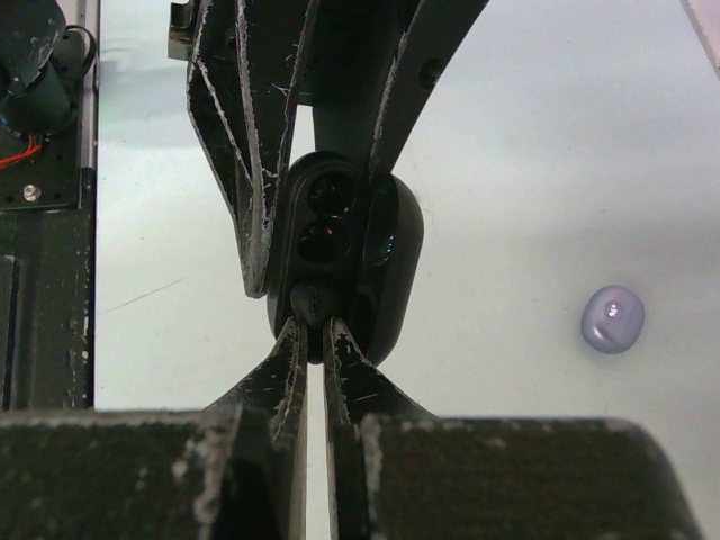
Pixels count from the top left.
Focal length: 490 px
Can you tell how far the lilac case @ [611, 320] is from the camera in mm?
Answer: 444 millimetres
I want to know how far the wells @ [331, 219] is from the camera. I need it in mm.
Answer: 143 millimetres
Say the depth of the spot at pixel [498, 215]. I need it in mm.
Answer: 488 millimetres
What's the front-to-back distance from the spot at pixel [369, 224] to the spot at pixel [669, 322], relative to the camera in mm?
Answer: 338 millimetres
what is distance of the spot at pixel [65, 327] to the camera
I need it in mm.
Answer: 375 millimetres
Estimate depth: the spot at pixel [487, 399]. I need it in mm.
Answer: 422 millimetres
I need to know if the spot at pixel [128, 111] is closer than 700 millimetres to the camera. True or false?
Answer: true
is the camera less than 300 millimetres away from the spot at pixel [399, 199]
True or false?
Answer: true
